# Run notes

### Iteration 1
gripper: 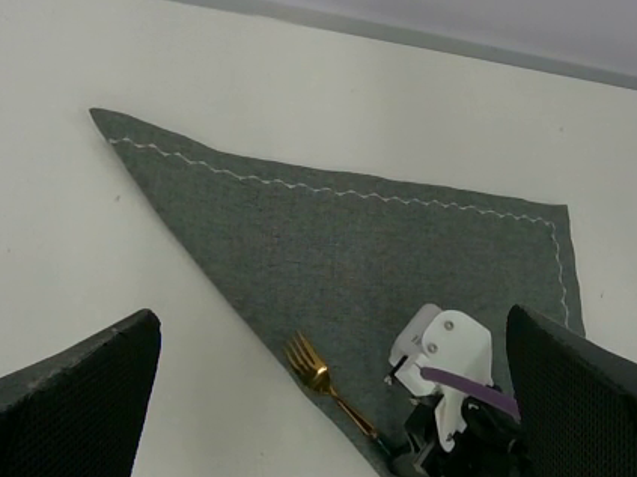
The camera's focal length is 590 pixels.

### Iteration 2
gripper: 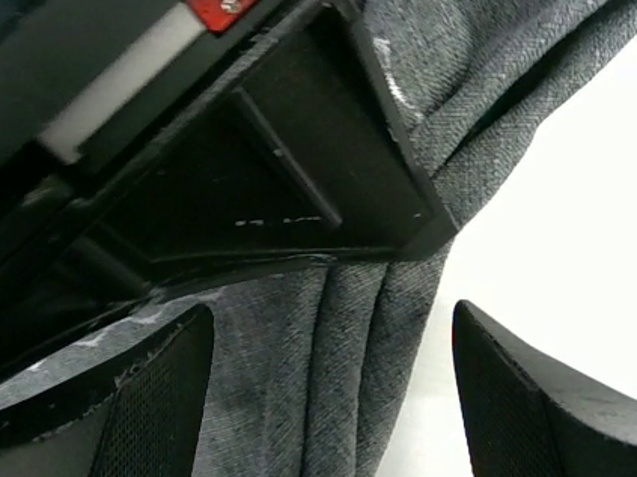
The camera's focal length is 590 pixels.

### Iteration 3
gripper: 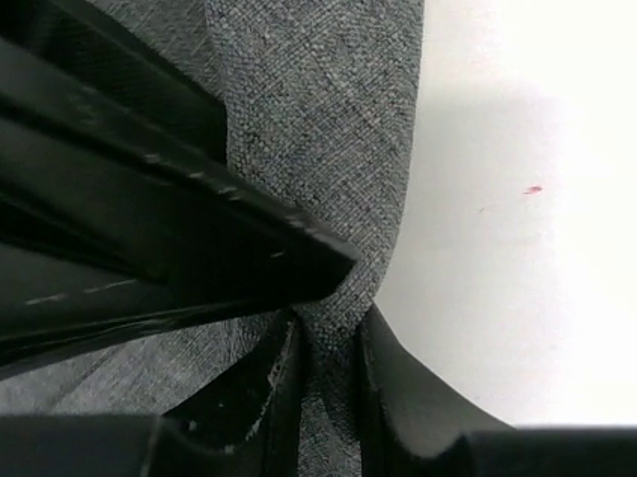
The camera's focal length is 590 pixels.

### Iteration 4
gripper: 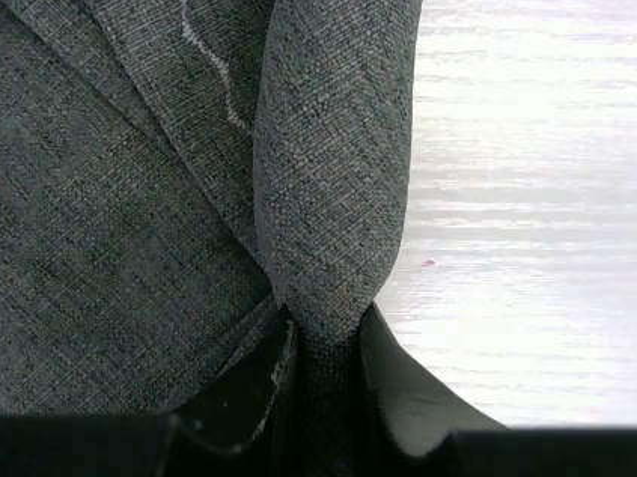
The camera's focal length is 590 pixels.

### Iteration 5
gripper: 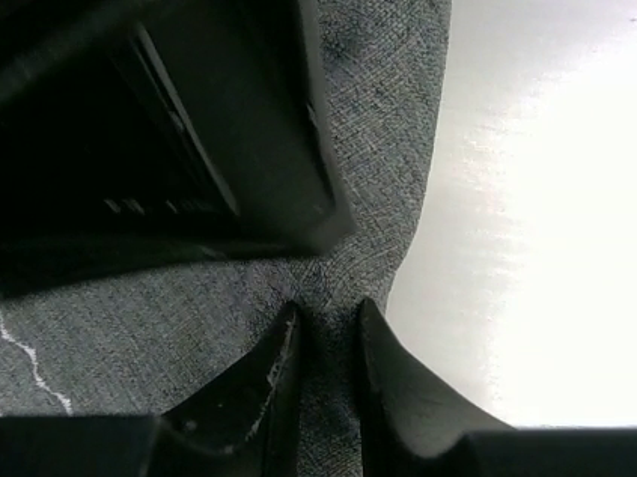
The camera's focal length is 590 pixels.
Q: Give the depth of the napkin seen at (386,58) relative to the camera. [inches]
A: About 5.6 in
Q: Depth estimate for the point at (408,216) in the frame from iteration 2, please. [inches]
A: About 5.4 in
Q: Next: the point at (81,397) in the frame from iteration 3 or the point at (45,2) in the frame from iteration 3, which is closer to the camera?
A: The point at (45,2) in the frame from iteration 3
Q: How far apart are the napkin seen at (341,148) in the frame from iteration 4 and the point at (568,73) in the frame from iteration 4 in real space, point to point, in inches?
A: About 3.1 in
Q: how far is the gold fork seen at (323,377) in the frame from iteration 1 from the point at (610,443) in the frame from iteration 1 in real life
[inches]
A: About 15.8 in
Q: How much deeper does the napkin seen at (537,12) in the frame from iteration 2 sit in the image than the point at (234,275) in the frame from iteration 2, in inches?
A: About 1.1 in
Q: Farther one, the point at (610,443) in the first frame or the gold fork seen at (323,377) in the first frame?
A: The gold fork seen at (323,377) in the first frame
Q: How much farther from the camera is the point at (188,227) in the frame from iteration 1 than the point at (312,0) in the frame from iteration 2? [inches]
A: 15.6 in
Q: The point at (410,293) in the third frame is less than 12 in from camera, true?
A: Yes
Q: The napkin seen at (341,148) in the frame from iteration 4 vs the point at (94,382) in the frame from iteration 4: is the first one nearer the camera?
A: Yes
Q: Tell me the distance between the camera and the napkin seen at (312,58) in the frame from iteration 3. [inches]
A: About 4.7 in
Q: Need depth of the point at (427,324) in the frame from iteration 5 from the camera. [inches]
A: About 6.5 in
